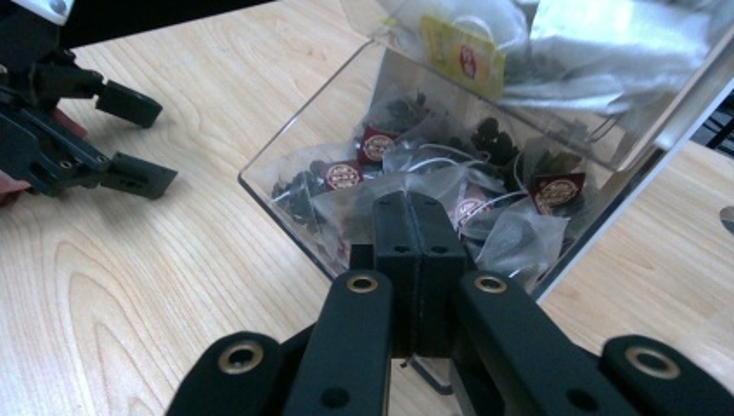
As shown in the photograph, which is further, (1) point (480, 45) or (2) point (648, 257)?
(2) point (648, 257)

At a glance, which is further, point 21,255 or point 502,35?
point 21,255

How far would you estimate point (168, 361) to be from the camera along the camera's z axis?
190 millimetres

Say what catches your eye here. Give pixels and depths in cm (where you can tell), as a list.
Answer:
- clear plastic two-tier dispenser box (286, 165)
- small round grey disc (724, 219): 28.9 cm

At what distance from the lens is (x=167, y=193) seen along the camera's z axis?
26.3cm

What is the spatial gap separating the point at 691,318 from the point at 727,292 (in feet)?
0.14

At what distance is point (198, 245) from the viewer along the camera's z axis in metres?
0.24

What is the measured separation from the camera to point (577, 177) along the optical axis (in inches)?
5.98

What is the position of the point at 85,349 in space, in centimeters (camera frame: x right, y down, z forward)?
(-14.3, 7.2, 19.1)

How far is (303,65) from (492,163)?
0.957 feet

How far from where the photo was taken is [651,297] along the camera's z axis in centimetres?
23.7

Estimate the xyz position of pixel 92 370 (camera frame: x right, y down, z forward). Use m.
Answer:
(-0.135, 0.080, 0.185)

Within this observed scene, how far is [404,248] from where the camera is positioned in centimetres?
8.5

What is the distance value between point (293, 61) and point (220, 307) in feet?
0.92

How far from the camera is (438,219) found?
98 mm

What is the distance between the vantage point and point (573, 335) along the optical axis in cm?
21.6

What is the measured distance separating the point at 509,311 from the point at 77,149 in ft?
0.78

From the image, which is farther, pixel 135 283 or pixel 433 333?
pixel 135 283
